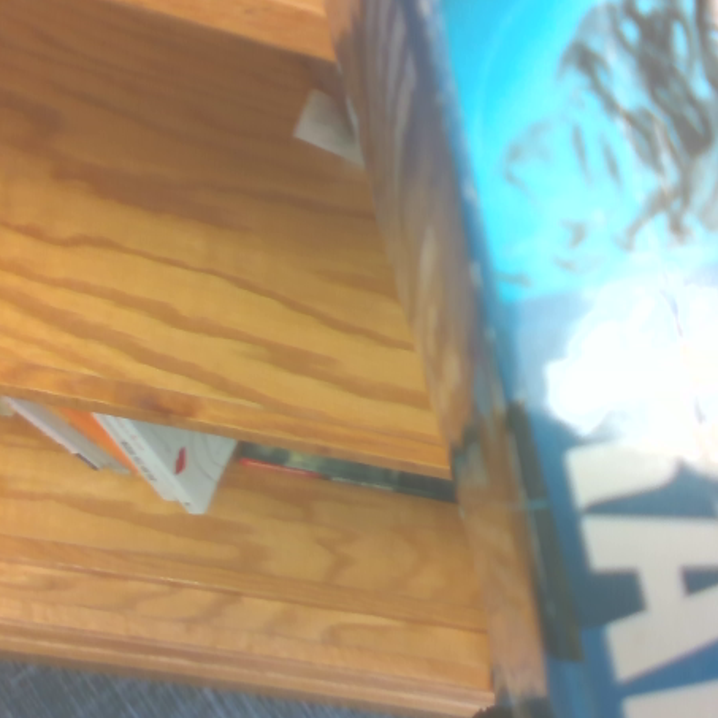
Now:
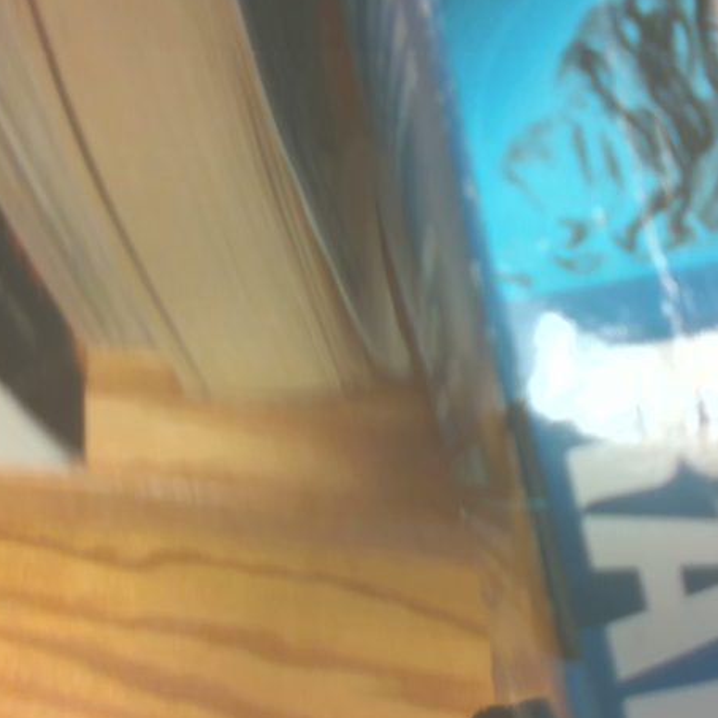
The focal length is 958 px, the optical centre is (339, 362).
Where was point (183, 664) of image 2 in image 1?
[94, 319]
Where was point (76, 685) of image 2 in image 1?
[7, 321]
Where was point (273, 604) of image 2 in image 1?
[171, 287]
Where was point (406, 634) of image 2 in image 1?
[276, 322]
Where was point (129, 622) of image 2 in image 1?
[52, 283]
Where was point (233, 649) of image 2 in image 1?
[136, 314]
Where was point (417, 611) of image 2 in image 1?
[287, 307]
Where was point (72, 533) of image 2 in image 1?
[8, 213]
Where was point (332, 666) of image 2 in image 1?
[214, 336]
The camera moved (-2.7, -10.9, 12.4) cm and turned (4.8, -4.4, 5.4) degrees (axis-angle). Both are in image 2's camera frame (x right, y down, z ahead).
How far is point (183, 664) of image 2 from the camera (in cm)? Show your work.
Same point in image 1: (94, 319)
Lens distortion: small
Corrected for the turn = (94, 319) rotated by (-4.8, 4.4, -5.4) degrees = (172, 419)
Parallax in y = 419 - 664 = -245 px
Pixels from centre = 419 - 362 = 57 px
Depth = (focal length * move down - pixels from centre * move ahead) / parallax = (958 * (-10.9) - 57 * 12.4) / (-245) = (-10442.2 - 706.8) / (-245) = -11149 / (-245) = 45.5 cm
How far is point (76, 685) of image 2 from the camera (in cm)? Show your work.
Same point in image 1: (7, 321)
Lens distortion: small
Corrected for the turn = (7, 321) rotated by (-4.8, 4.4, -5.4) degrees = (88, 429)
Parallax in y = 429 - 685 = -256 px
Pixels from centre = 429 - 362 = 67 px
Depth = (focal length * move down - pixels from centre * move ahead) / parallax = (958 * (-10.9) - 67 * 12.4) / (-256) = (-10442.2 - 830.8) / (-256) = -11273 / (-256) = 44.0 cm
